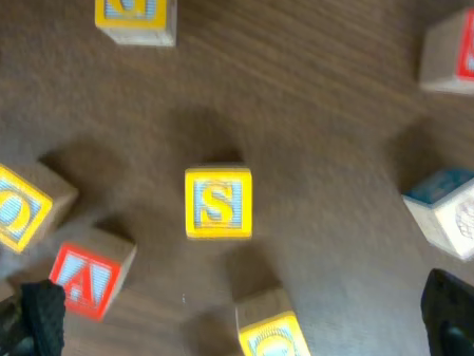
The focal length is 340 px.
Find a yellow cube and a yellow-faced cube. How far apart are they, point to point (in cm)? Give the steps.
Yellow cube: pixel (134, 6), depth ≈ 14.7 cm
Yellow-faced cube: pixel (219, 186), depth ≈ 15.7 cm
Gap in the image plane ≈ 8.5 cm
Depth gap = 15.7 - 14.7 = 1.0 cm
Straight-line distance = sqrt(gap in the image plane^2 + depth gap^2) = sqrt(8.5^2 + 1.0^2) = 8.6 cm
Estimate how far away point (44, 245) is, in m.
0.191
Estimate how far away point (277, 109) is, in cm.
18.4
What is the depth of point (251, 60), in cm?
18.0
